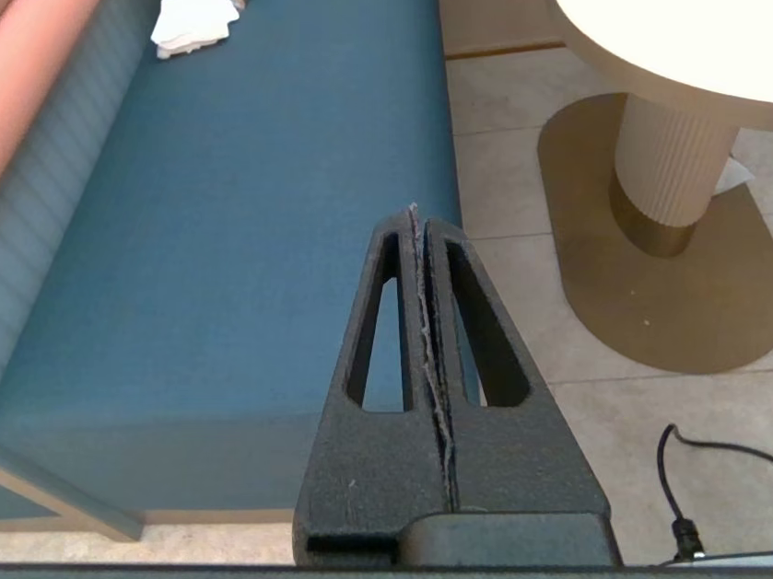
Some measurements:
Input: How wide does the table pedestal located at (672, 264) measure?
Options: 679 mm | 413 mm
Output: 413 mm
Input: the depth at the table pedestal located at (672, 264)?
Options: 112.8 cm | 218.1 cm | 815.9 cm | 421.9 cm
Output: 112.8 cm
